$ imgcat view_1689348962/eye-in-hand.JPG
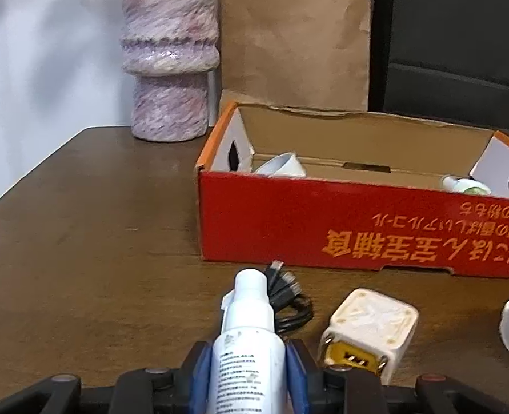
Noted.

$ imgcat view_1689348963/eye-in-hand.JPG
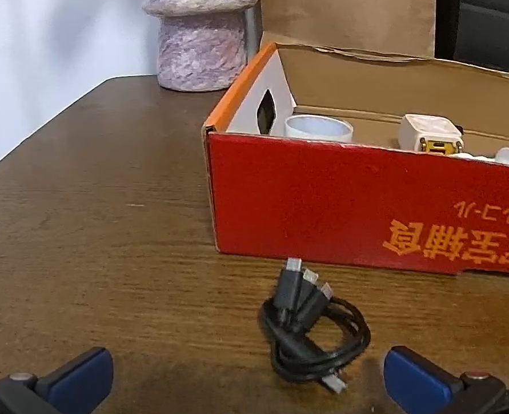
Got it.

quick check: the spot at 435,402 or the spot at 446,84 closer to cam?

the spot at 435,402

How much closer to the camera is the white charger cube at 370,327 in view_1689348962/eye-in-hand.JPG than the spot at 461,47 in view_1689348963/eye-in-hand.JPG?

0.200 m

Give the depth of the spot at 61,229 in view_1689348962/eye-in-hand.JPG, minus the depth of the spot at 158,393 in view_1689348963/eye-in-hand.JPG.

0.186 m

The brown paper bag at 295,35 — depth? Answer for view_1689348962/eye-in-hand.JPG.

0.548 m

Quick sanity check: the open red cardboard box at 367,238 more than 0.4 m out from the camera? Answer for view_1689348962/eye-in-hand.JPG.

no

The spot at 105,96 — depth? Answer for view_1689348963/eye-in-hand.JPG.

0.492 m

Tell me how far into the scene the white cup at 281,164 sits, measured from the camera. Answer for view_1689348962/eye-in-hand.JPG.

0.384 m

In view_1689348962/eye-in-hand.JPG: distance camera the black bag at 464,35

0.490 m

